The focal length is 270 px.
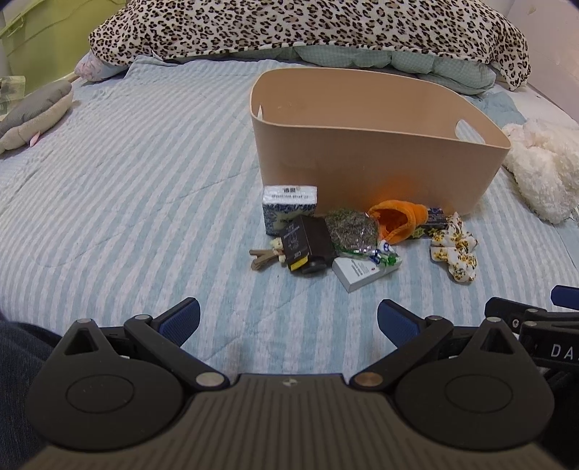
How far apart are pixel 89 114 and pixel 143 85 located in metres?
0.180

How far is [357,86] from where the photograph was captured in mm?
350

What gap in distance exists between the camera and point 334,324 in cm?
21.9

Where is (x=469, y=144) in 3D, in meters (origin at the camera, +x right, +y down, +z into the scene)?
(0.170, -0.087, 0.204)

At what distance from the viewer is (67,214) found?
0.921 feet

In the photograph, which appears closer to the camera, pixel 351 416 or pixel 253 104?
pixel 351 416

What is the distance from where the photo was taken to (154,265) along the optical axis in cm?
24.5

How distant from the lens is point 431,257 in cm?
25.3

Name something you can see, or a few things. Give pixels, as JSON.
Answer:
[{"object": "grey soft toy", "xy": [33, 109]}]

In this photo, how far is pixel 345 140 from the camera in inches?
8.21

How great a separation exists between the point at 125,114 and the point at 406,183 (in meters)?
0.557

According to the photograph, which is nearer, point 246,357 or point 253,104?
point 246,357

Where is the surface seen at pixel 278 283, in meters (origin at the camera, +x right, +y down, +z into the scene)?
(-0.011, 0.043, 0.241)

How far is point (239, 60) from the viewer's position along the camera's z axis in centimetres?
69.4

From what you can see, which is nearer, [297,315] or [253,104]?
[297,315]

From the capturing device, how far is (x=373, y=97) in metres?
0.360

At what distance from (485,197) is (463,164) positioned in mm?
162

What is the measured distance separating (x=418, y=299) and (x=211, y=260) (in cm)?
20.3
